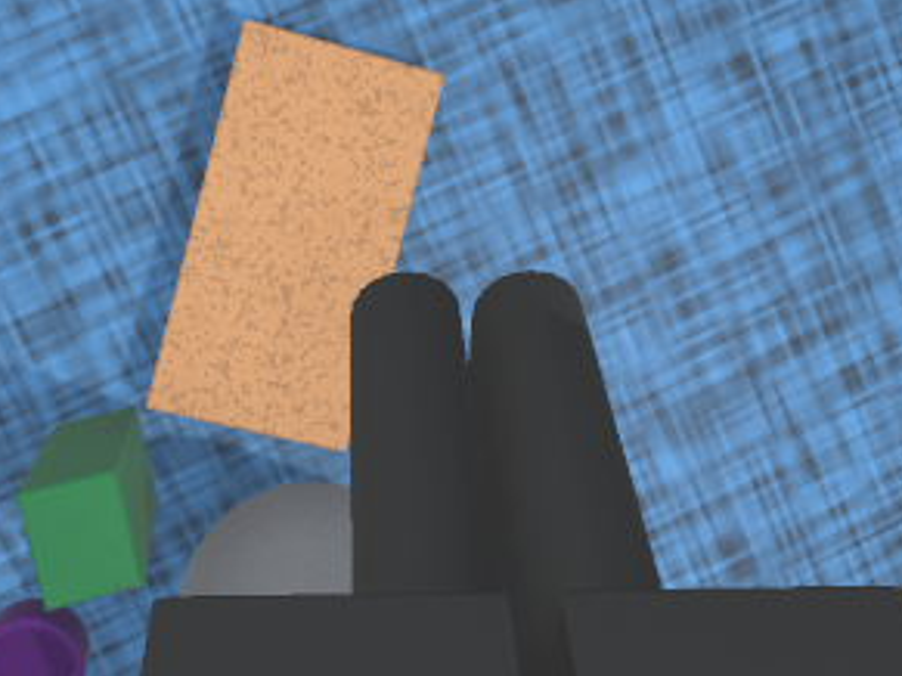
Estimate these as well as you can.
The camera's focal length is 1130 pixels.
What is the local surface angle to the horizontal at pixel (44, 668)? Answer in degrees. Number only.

0

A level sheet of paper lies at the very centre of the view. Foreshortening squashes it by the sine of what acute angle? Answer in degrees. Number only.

75

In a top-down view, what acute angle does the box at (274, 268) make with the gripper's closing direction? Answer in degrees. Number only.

75

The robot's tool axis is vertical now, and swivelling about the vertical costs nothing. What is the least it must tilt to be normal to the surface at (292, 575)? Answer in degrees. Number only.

90

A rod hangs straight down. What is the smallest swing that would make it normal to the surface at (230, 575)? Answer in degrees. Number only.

90

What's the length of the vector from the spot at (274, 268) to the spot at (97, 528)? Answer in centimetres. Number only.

9

